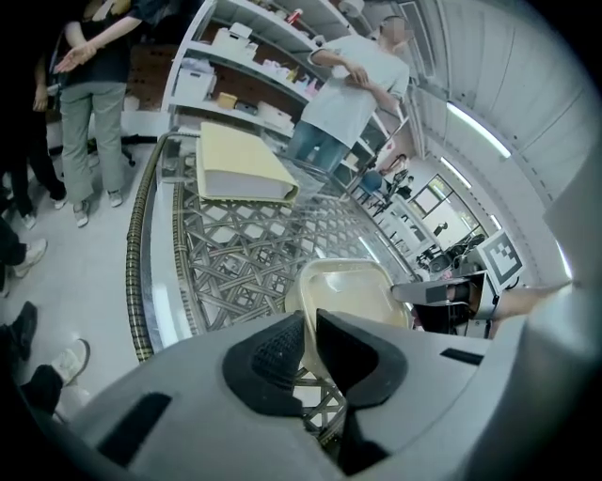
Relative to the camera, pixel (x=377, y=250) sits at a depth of 39 centimeters.
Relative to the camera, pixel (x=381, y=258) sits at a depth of 37 centimeters.
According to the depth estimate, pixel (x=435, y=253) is 282 centimeters from the camera.
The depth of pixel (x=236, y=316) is 12 centimeters.
